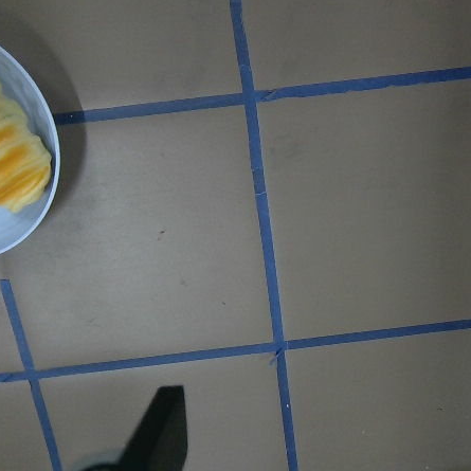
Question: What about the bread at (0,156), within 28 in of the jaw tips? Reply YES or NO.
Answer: YES.

